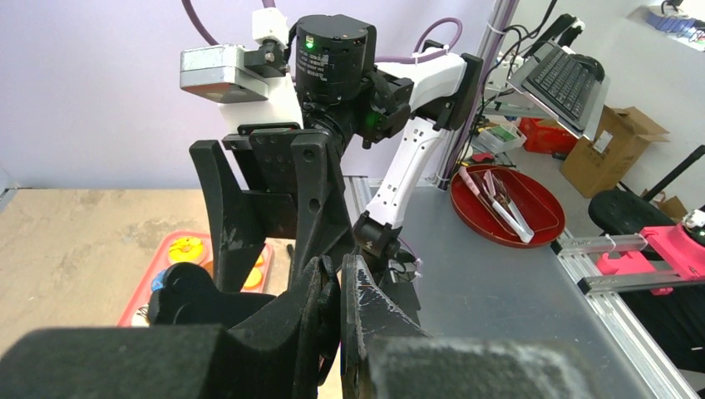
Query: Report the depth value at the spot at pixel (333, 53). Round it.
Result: 11 inches
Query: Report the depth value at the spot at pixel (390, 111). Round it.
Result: 14 inches
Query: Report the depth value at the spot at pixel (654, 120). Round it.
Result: 89 inches
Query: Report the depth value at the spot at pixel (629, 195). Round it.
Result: 56 inches
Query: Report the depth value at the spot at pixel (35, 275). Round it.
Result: 25 inches
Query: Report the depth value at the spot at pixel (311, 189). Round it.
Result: 9 inches
